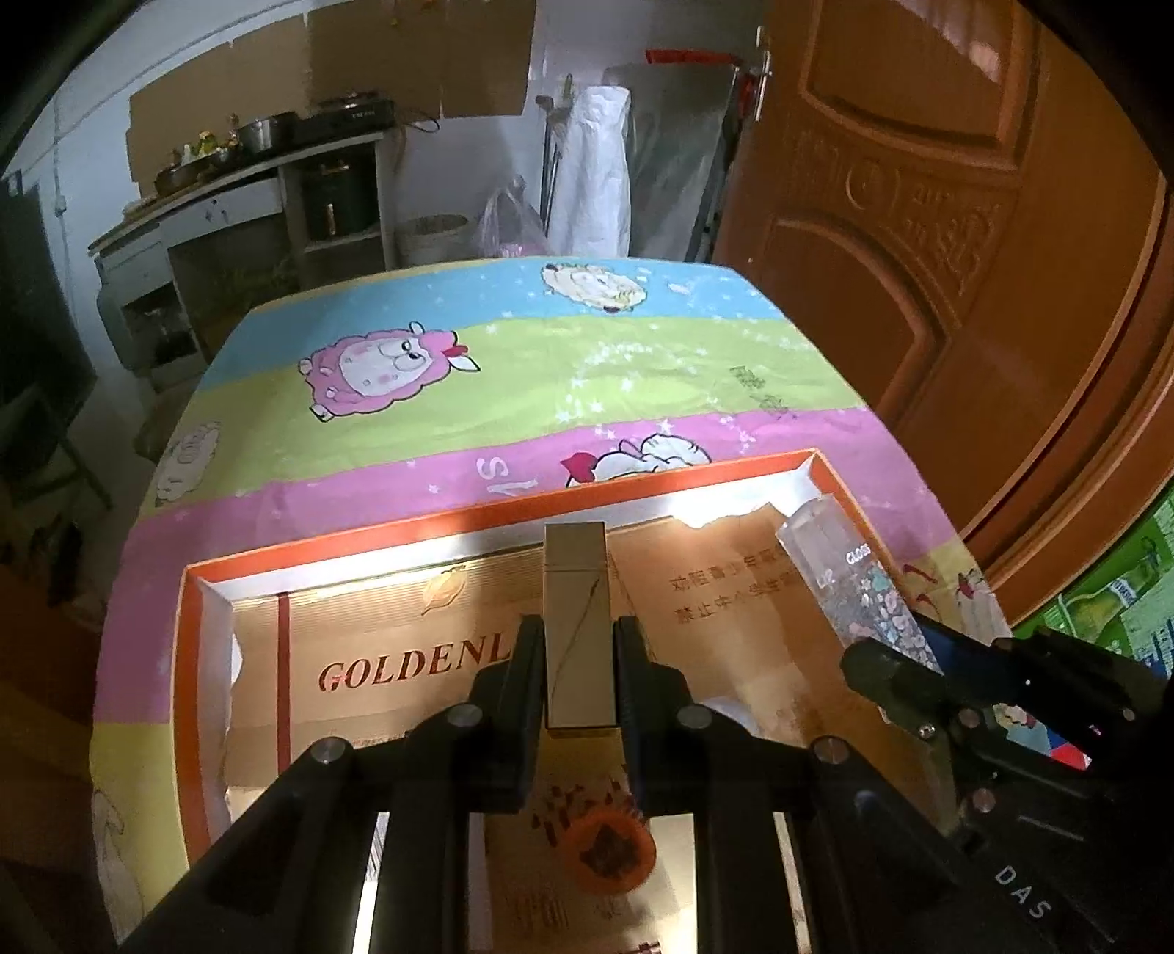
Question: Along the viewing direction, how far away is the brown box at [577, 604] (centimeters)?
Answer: 11.8 cm

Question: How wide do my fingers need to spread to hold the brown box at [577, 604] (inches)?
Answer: 0.7 in

